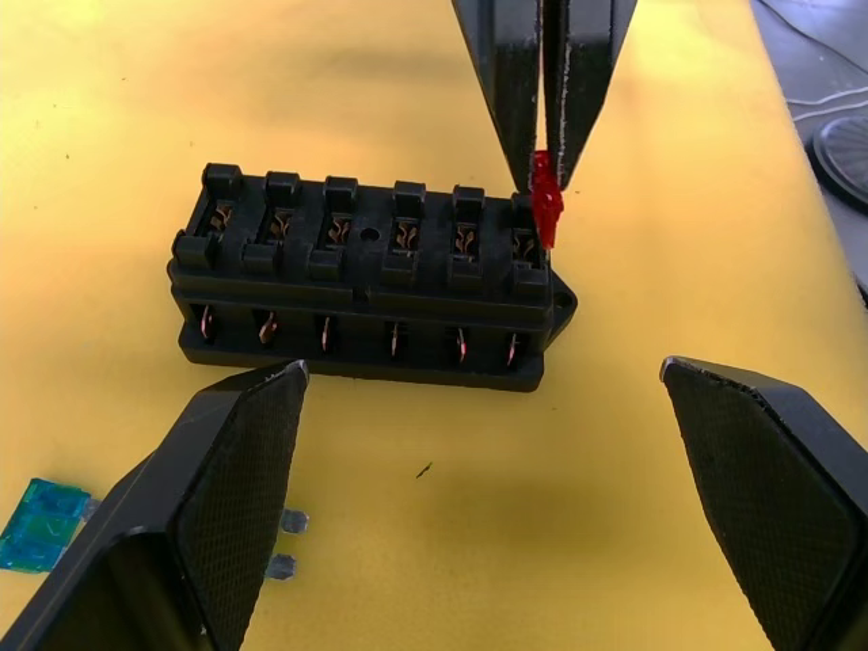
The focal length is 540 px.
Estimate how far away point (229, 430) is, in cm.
7.0
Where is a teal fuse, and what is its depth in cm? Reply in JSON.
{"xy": [42, 520], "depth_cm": 11.4}
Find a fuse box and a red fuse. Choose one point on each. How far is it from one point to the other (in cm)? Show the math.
Fuse box: at (366, 278), depth: about 12.9 cm
Red fuse: at (545, 201), depth: about 11.9 cm
Difference across the image: about 4.4 cm
Depth difference = 12.9 - 11.9 = 1.0 cm
Straight-line distance = sqrt(difference across the image^2 + depth difference^2) = sqrt(4.4^2 + 1.0^2) = 4.5 cm
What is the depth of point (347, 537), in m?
0.121
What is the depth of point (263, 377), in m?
0.087
